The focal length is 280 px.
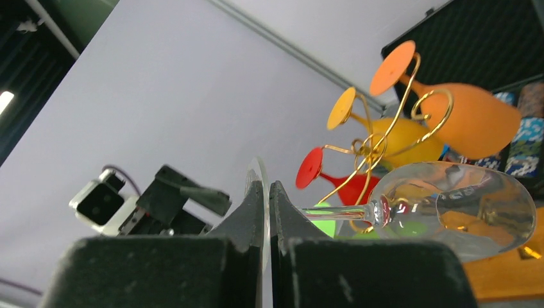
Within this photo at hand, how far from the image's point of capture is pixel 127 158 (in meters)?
0.789

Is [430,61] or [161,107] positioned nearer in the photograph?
[430,61]

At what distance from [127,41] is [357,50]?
688mm

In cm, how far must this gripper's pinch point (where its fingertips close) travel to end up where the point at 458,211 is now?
11.1

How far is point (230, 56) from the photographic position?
0.905 meters

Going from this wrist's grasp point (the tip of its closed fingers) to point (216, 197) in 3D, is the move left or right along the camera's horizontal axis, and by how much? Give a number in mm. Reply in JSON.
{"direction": "left", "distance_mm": 57}

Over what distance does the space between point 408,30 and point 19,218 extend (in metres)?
1.075

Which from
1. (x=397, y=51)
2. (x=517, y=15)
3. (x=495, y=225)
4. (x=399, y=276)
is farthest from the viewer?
(x=517, y=15)

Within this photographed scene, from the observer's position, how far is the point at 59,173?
0.734m

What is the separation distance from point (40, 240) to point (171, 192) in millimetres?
628

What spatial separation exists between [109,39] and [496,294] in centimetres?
104.6

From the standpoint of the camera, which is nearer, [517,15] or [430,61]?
[517,15]

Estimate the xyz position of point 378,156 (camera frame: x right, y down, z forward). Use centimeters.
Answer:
(13.1, 0.2, 33.5)

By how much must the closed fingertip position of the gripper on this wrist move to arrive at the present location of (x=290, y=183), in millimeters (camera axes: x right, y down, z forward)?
(68, 78, 787)

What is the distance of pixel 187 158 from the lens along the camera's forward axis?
839 millimetres

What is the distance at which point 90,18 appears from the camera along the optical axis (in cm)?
184.5

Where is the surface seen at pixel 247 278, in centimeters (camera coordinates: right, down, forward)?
(-0.4, 2.3, 5.1)

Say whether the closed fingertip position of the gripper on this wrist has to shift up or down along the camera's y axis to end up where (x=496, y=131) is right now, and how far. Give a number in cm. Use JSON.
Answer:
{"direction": "up", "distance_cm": 4.6}

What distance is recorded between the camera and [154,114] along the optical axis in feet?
2.690

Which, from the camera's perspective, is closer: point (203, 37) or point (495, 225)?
point (495, 225)

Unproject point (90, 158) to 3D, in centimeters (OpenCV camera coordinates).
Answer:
(-49.8, 0.9, 75.9)

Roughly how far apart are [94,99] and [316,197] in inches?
29.30

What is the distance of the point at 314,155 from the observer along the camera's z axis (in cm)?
44.4

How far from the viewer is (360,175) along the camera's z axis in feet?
1.522

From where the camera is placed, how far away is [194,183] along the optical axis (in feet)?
1.095

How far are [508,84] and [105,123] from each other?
3.137 feet

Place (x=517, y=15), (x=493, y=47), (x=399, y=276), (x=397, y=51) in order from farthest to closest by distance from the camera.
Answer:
(x=493, y=47), (x=517, y=15), (x=397, y=51), (x=399, y=276)
